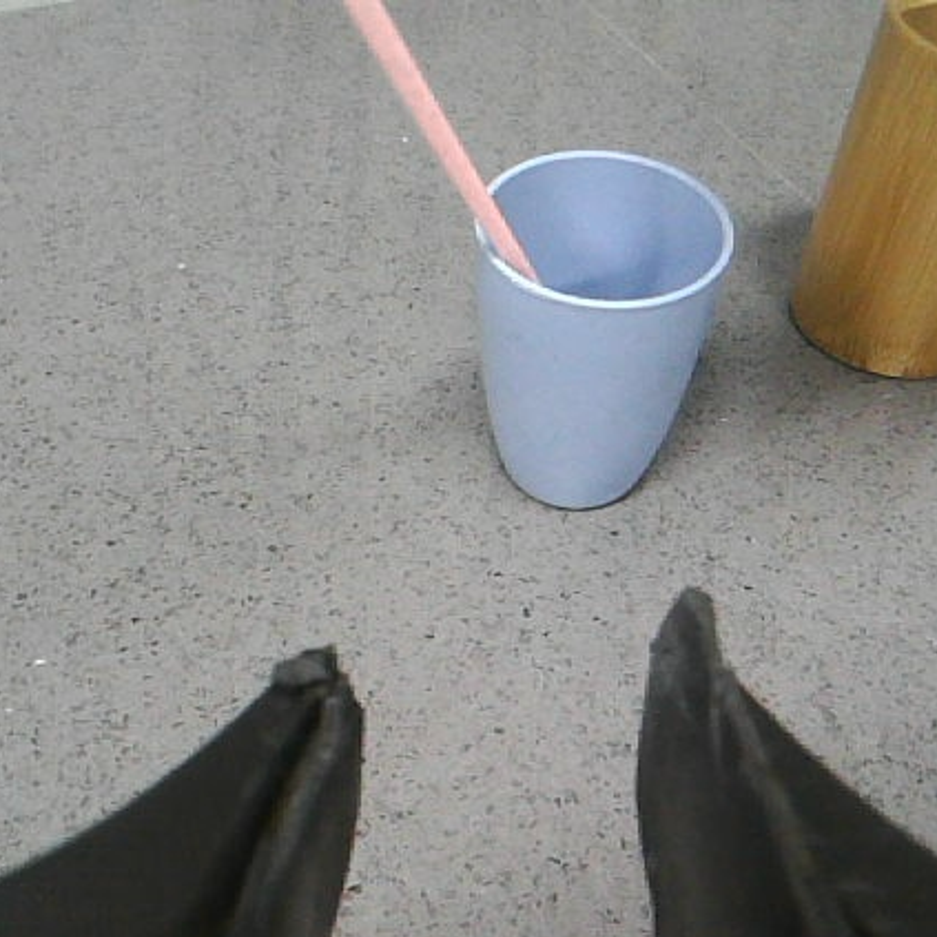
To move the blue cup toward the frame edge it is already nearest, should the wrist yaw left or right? left
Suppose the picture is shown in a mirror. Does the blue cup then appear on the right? no
